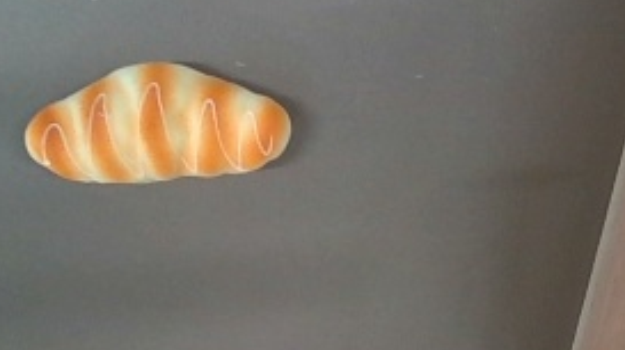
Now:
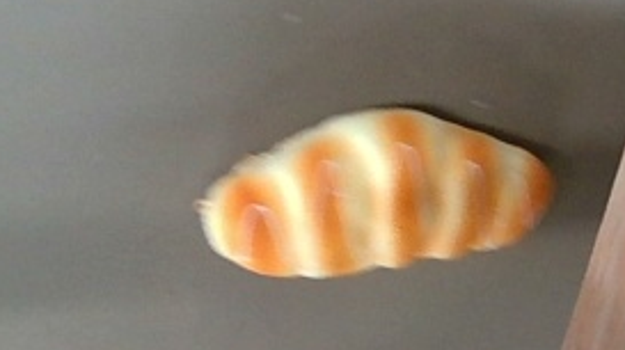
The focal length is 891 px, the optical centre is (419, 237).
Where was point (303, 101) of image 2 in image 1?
[107, 58]
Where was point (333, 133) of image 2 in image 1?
[111, 76]
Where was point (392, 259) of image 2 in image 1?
[155, 172]
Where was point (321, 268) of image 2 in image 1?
[104, 176]
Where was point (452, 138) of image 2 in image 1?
[199, 83]
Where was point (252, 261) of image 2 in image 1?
[56, 167]
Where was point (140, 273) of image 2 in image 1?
out of view
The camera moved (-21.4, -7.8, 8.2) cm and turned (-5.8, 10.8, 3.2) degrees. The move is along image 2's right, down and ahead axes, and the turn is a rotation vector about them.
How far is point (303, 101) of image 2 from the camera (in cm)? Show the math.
In image 1: (107, 58)
Lens distortion: small
With the camera's turn undone = (107, 58) rotated by (5.8, -10.8, -3.2) degrees = (-123, -35)
Shift in x = -123 - 303 = -426 px
Pixels from centre = -123 - 419 = -542 px
Depth = (focal length × move right - pixels from centre × move ahead) / shift = (891 × (-21.4) - (-542) × 8.2) / (-426) = (-19067.4 - (-4444.4)) / (-426) = -14623 / (-426) = 34.3 cm
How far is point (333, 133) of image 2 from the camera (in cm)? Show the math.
In image 1: (111, 76)
Lens distortion: small
With the camera's turn undone = (111, 76) rotated by (5.8, -10.8, -3.2) degrees = (-116, -14)
Shift in x = -116 - 333 = -449 px
Pixels from centre = -116 - 419 = -535 px
Depth = (focal length × move right - pixels from centre × move ahead) / shift = (891 × (-21.4) - (-535) × 8.2) / (-449) = (-19067.4 - (-4387)) / (-449) = -14680.4 / (-449) = 32.7 cm
